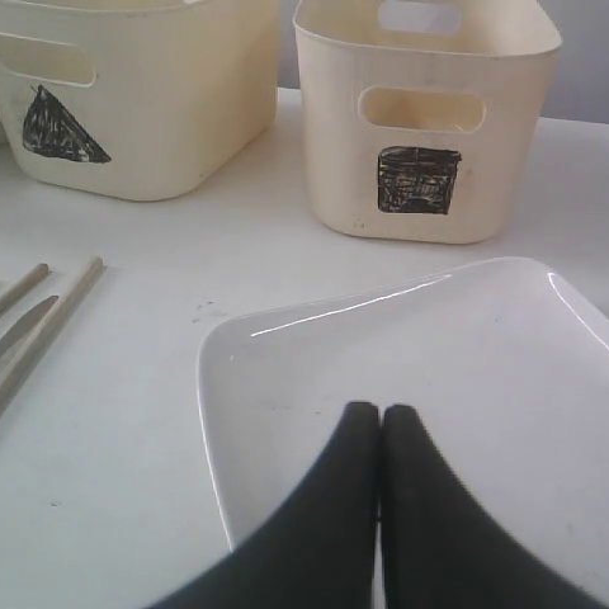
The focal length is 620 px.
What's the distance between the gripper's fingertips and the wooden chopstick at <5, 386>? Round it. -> ~29 cm
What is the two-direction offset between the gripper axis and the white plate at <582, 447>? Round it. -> right by 11 cm and down by 12 cm
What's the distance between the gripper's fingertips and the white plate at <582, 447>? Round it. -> ~23 cm
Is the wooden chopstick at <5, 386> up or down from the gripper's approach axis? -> down
